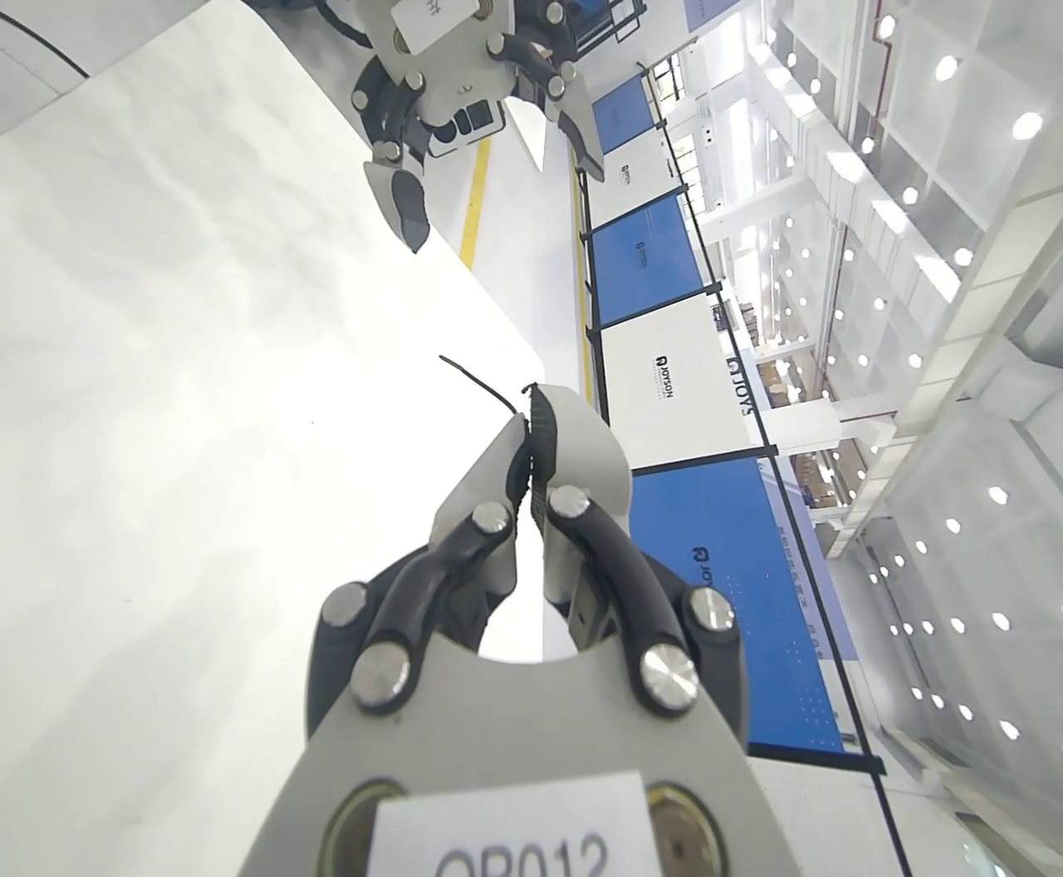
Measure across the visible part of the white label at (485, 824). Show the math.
True size ≈ 3.2 cm
Opposite edges: (374, 824), (650, 824)
Apparent size = 650 - 374 = 276 px
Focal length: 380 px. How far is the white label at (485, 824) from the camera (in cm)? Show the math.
Depth = focal length * true size / apparent size = 380 * 3.2 / 276 = 4.4 cm
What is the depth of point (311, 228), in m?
0.336
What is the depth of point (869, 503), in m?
5.183
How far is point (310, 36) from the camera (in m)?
1.280
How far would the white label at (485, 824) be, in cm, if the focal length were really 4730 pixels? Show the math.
Depth = focal length * true size / apparent size = 4730 * 3.2 / 276 = 54.8 cm
